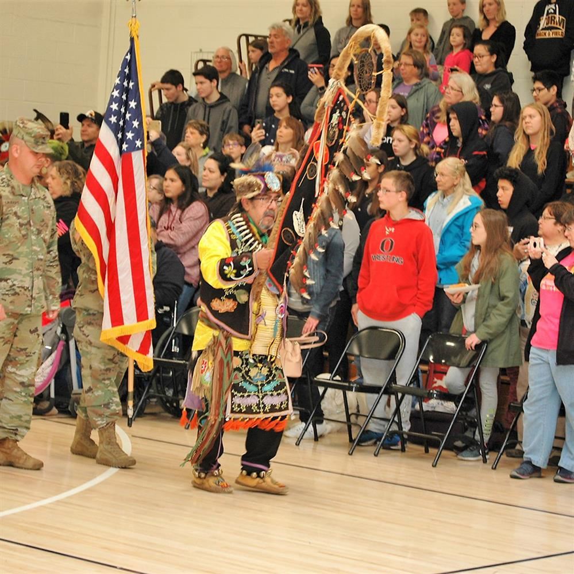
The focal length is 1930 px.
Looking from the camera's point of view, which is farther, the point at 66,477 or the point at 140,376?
the point at 140,376

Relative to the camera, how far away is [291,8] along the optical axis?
73.9 feet

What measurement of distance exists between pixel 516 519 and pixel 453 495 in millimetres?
917

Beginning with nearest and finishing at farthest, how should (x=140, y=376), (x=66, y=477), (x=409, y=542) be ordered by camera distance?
(x=409, y=542) → (x=66, y=477) → (x=140, y=376)

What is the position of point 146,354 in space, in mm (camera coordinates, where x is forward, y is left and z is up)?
(10835, 789, -381)

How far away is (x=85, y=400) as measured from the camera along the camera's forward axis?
10.7 metres

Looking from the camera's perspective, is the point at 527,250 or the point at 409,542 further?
the point at 527,250

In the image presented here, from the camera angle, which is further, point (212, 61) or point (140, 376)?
point (212, 61)

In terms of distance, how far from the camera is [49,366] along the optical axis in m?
13.9

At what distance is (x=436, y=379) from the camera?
13.5 metres

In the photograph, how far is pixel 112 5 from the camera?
25348 millimetres

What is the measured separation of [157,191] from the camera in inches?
619

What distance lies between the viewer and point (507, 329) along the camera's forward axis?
12398mm

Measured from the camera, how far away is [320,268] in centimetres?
1328

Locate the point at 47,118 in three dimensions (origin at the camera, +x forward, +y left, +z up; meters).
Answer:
(21.84, 2.72, 1.91)

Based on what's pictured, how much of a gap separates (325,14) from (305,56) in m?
1.95

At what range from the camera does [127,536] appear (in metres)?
7.86

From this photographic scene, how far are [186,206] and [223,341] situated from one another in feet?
19.1

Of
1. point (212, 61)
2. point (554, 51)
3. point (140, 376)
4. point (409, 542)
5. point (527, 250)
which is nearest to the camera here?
point (409, 542)

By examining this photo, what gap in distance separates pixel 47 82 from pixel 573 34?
9.45 m

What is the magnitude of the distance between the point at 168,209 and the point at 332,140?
21.8 feet

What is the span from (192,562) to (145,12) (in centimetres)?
1840

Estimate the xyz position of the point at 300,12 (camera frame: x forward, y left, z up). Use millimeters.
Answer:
(20086, -144, 2864)
